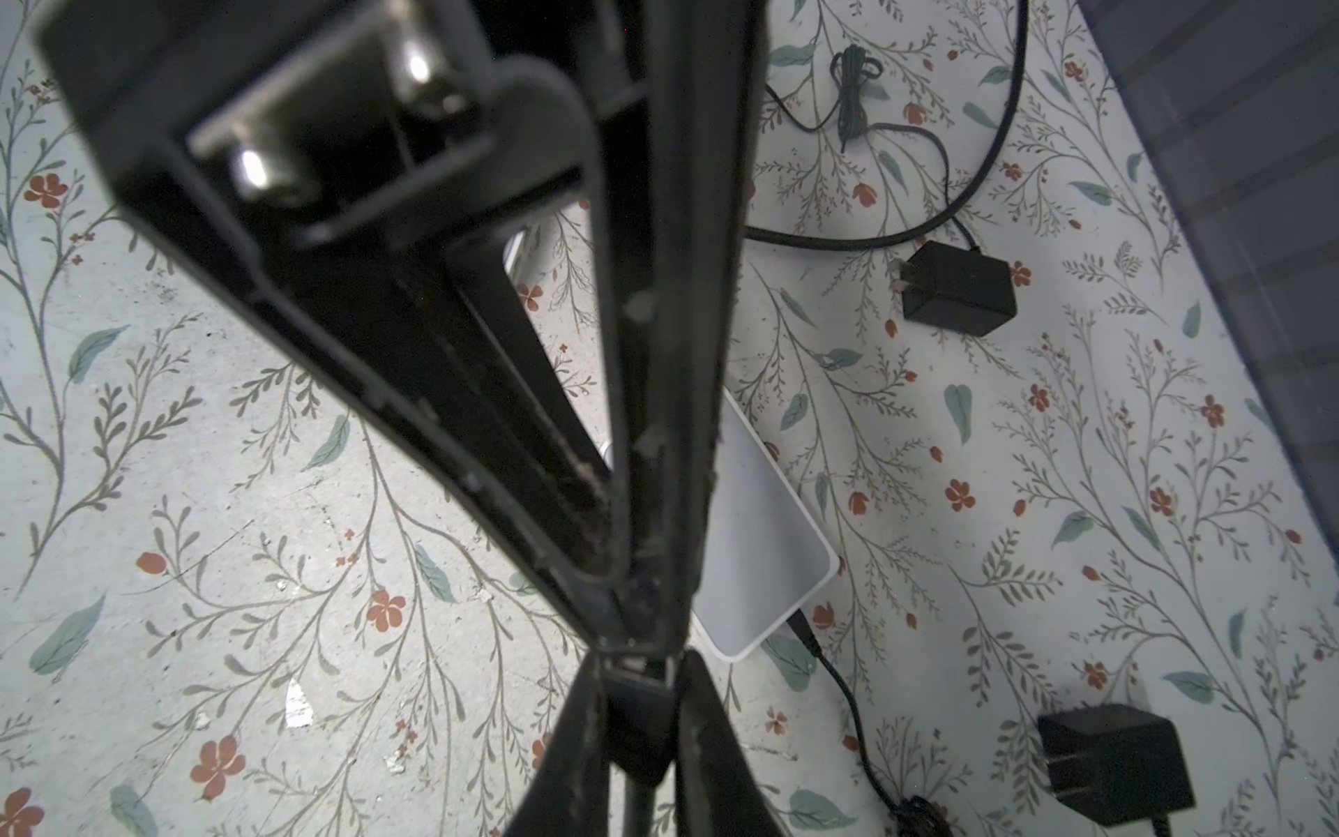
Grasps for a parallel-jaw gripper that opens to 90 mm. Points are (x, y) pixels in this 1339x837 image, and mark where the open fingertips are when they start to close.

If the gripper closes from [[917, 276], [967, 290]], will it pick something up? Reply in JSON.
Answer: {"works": false, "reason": "too_narrow"}

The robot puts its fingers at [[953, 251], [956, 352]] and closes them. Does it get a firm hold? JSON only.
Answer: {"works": true}

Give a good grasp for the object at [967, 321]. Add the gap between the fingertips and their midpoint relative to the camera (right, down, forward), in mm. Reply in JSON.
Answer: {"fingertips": [[917, 225], [953, 368]], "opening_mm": 84, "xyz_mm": [167, -61, 270]}

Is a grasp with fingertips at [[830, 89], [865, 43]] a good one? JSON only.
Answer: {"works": false, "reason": "slips"}

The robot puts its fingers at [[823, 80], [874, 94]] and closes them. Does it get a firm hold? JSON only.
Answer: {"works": true}

